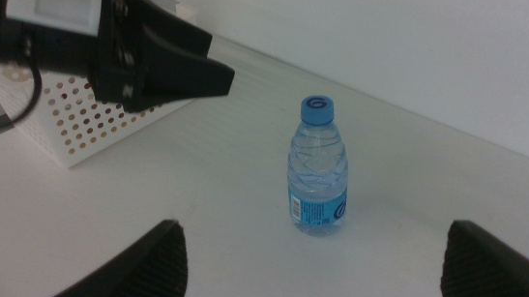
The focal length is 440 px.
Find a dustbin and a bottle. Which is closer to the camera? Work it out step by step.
Dustbin: at (81, 118), depth ≈ 56.0 cm
Bottle: at (319, 166), depth ≈ 43.7 cm
Compare the depths: 43.7 < 56.0
Answer: bottle
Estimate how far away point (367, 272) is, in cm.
45.8
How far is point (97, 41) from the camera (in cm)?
27.4
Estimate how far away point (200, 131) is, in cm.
65.5
